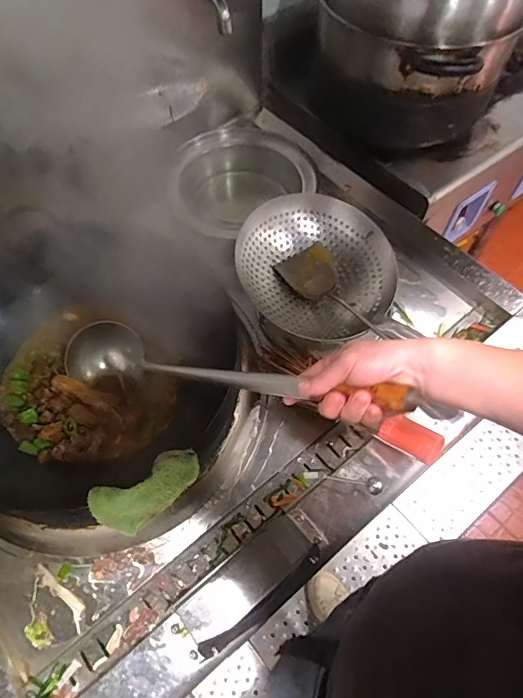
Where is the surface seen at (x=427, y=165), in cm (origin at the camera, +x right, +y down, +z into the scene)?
(37.3, -41.0, 107.6)

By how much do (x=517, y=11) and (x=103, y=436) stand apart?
103.1 centimetres

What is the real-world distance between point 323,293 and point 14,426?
0.554m

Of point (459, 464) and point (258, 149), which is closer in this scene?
point (258, 149)

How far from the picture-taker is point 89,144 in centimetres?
93.3

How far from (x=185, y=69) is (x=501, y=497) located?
1537 mm

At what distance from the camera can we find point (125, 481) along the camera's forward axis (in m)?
0.649

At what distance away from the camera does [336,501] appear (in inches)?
25.10

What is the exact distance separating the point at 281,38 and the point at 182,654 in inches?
48.90

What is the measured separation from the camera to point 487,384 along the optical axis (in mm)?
418

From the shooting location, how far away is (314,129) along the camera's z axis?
120.1 centimetres

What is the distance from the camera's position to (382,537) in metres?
1.401

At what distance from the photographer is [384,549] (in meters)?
1.383

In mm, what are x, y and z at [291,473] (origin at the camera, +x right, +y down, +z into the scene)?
(45, 197, 705)

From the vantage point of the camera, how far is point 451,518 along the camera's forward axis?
4.824 ft

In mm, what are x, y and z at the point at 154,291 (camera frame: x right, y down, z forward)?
(-153, -79, 648)

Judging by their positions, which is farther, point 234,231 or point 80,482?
point 234,231

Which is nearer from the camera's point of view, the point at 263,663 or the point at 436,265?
the point at 436,265

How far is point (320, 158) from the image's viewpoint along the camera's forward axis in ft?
3.355

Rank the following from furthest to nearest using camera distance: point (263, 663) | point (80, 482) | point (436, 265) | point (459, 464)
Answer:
point (459, 464) > point (263, 663) > point (436, 265) > point (80, 482)

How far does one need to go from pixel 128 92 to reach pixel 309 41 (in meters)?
0.433

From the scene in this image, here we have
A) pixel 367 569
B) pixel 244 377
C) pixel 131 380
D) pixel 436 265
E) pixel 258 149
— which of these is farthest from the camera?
pixel 367 569

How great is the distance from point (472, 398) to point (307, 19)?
970 mm
